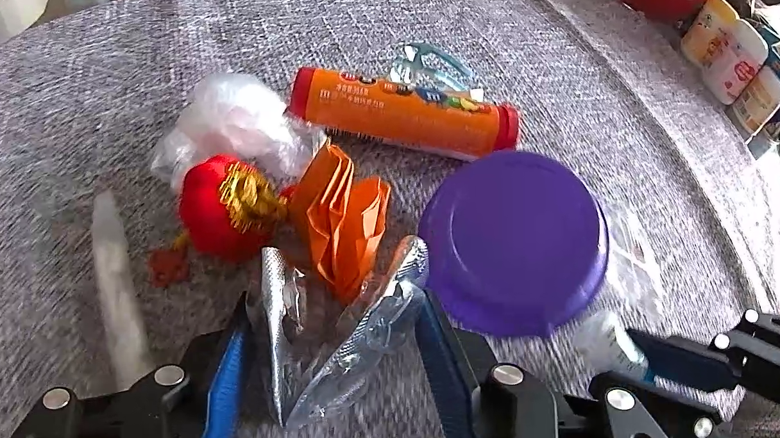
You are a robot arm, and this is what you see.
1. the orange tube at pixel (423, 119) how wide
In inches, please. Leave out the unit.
1.0
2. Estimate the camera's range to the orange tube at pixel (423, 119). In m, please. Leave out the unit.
0.155
